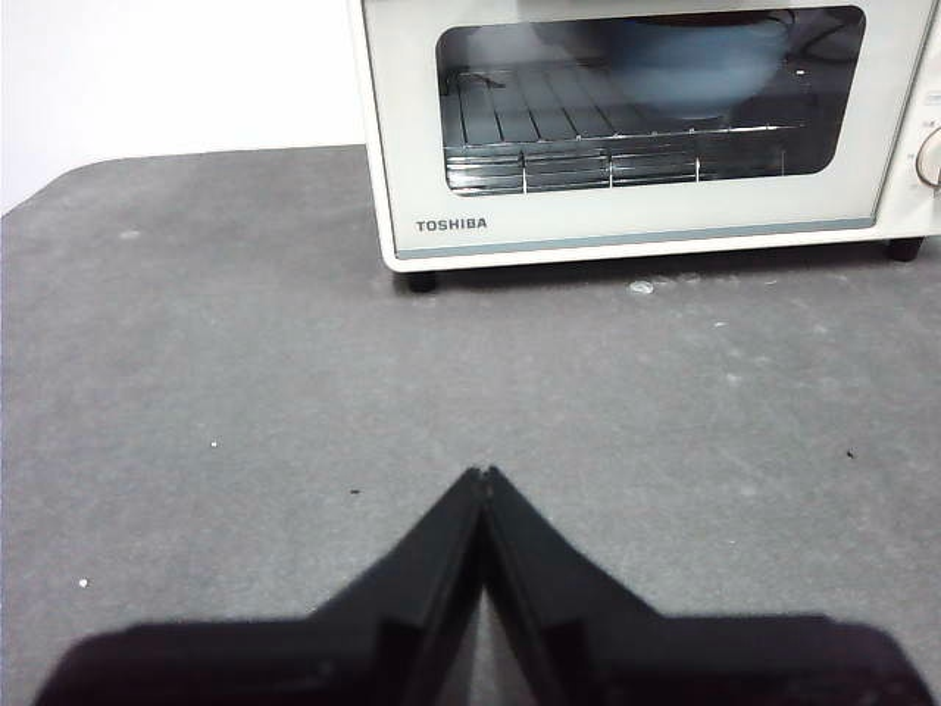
(1) Give me the side offset to the blue bowl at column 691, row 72, measured from the fingertips. Give it in mm. Tell me briefly.
Solution: 110 millimeters right.
(2) Up or down in my own frame, to aim at the blue bowl? Tell me briefly.
Solution: In the picture, up.
(3) Let me know the depth of the blue bowl. Give it in mm. Tell me briefly.
Solution: The depth is 353 millimeters.
